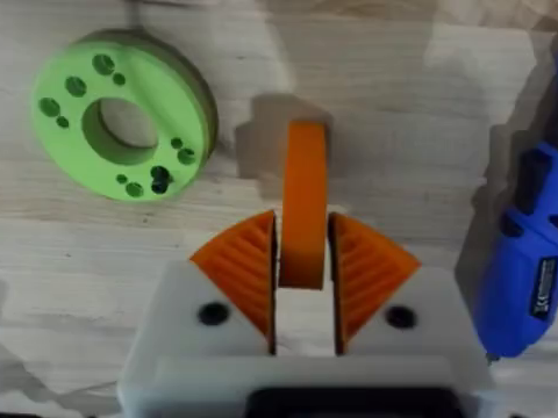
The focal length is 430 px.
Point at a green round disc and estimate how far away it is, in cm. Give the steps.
Pixel: (127, 69)
Endpoints: (34, 90), (213, 144)
Apparent size = √((213 − 34)² + (144 − 90)²) = 187 px
Real size ≈ 8.8 cm
Depth = focal length × real size / apparent size = 430 × 8.8 / 187 = 20.2 cm
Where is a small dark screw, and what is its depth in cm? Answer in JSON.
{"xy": [215, 311], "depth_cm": 11.9}
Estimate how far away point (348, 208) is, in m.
0.265
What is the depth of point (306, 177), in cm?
20.8
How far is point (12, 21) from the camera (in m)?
0.207
